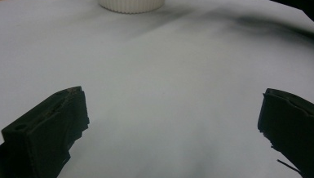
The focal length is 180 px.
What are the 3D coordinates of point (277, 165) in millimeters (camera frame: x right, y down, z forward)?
(105, 67, 155)

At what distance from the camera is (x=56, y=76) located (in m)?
0.197

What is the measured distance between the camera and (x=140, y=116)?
17.3 cm

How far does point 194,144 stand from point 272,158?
0.071 m

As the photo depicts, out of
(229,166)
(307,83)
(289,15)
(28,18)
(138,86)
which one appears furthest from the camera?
(289,15)

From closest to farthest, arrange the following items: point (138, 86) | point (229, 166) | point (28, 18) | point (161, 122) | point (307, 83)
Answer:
point (229, 166)
point (161, 122)
point (138, 86)
point (307, 83)
point (28, 18)

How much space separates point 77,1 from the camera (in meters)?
0.348

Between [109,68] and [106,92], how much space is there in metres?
0.042

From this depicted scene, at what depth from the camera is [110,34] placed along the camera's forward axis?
27.5 centimetres

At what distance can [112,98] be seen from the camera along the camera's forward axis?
0.185 metres

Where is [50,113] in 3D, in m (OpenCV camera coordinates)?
(-0.039, 0.009, 0.064)

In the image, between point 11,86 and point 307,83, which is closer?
point 11,86

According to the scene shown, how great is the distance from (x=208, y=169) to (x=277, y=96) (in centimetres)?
9.3

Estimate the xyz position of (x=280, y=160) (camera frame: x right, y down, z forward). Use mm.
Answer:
(110, 64, 158)

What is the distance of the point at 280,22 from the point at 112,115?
41.8cm

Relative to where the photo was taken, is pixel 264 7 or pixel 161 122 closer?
pixel 161 122

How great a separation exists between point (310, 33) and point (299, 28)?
0.97 inches

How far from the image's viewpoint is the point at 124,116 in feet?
0.562

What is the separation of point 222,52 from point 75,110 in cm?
24.9

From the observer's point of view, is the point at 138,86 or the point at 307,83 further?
the point at 307,83

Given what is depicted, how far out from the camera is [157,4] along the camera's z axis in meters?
0.351

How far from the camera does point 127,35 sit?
0.278 m

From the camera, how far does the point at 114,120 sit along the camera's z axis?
0.167m
